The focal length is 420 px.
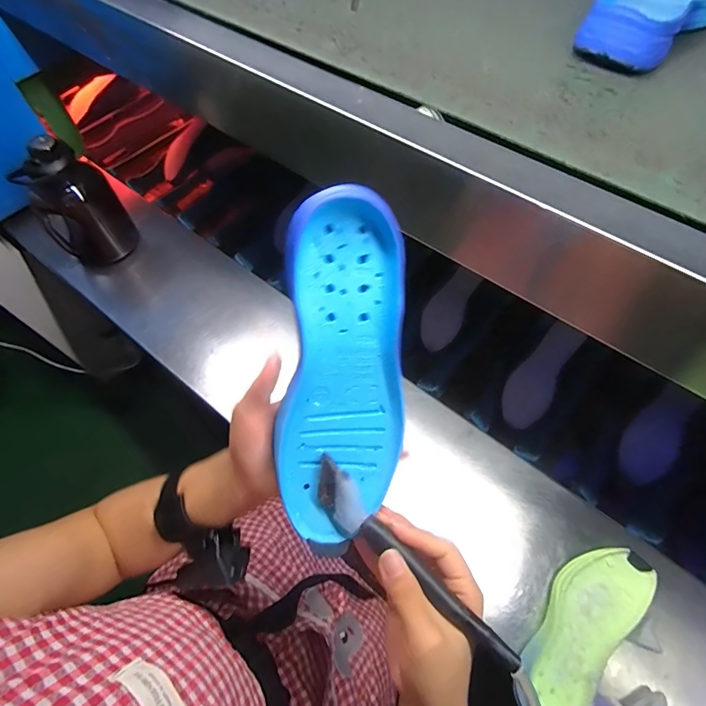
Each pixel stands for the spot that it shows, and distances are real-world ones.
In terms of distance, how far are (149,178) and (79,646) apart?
1.120 meters

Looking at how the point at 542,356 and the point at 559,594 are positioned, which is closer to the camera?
the point at 559,594

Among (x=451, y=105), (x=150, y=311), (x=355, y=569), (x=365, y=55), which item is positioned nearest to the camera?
(x=451, y=105)

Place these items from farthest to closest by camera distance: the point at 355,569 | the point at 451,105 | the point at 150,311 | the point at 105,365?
the point at 105,365, the point at 150,311, the point at 355,569, the point at 451,105

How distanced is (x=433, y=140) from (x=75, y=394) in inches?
69.63

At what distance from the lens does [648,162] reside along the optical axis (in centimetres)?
32.5

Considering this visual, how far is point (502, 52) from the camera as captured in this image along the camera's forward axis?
410 millimetres

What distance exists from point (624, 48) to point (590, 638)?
62.8cm

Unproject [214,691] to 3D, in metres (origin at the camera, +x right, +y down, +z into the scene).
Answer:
(-0.096, 0.235, 0.288)

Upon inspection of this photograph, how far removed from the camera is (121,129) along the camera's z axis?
1.171 m

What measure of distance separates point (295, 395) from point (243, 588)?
28.6 centimetres

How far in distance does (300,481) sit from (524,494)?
436 millimetres

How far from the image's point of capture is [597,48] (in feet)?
1.212

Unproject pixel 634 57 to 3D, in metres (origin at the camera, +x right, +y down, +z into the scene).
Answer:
(0.246, -0.257, 0.363)

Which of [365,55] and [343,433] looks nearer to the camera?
[343,433]

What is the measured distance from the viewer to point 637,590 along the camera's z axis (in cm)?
51.2

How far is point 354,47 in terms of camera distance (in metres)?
0.409

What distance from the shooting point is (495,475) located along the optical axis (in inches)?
24.37

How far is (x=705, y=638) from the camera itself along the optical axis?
0.507 m

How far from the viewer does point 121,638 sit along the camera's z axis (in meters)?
0.277

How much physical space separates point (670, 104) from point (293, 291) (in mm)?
368

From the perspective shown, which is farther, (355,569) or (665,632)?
(355,569)

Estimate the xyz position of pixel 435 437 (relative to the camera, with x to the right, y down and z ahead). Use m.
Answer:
(0.126, 0.129, 0.633)
